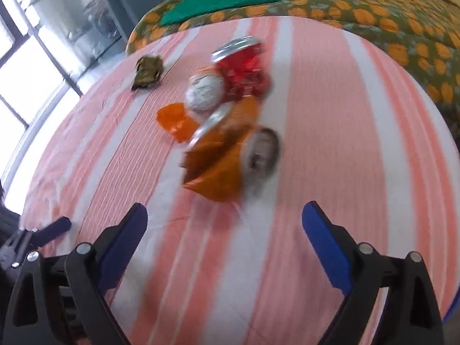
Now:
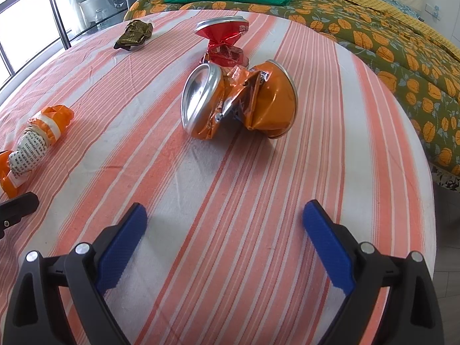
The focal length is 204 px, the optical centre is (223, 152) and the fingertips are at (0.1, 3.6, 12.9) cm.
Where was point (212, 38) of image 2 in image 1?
[234, 68]
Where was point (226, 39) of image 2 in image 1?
[246, 67]
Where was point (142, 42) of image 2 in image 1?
[158, 78]
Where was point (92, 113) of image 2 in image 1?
[136, 166]
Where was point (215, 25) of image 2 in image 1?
[233, 54]
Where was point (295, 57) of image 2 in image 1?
[310, 60]
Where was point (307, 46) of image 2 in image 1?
[317, 42]
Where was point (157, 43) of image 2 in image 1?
[173, 74]
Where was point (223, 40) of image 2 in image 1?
[243, 69]
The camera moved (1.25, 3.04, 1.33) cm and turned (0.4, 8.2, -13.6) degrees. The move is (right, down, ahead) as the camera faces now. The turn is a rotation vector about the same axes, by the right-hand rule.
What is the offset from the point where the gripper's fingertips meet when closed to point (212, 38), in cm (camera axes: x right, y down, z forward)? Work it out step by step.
Same point in image 1: (234, 68)
Lens distortion: too large to triangulate
Depth ≈ 17.4 cm
Right of the camera ≈ -1.0 cm
Down from the camera ≈ -10.9 cm
From the fingertips = (right, down, depth) - fingertips = (-1.0, -10.9, 17.4) - (0.1, 3.6, 12.9) = (-1.1, -14.5, 4.5) cm
Would the fingertips close on that exact spot? no
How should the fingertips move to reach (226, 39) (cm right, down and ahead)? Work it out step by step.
Same point in image 1: (246, 67)
Lens distortion: too large to triangulate
Depth ≈ 17.2 cm
Right of the camera ≈ 0.3 cm
Down from the camera ≈ -10.6 cm
From the fingertips = (right, down, depth) - fingertips = (0.3, -10.6, 17.2) - (0.1, 3.6, 12.9) = (0.2, -14.2, 4.3) cm
Would the fingertips close on that exact spot? no
